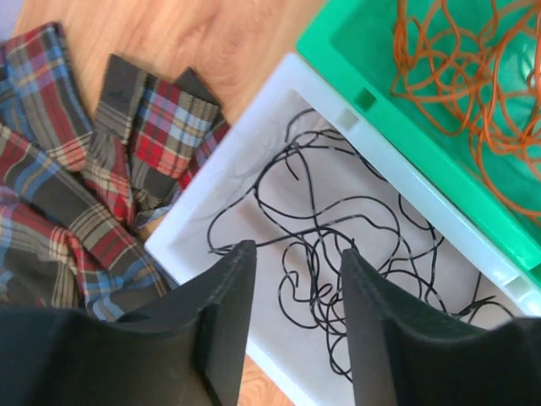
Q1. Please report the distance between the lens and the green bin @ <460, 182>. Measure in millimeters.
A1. About 126 mm.

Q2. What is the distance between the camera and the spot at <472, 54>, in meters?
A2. Close to 0.170 m.

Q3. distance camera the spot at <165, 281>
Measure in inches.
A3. Looks like 11.0 in.

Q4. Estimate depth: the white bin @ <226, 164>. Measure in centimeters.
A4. Approximately 16.4 cm.

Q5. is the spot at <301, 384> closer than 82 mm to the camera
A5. no

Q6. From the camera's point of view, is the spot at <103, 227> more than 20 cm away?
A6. yes

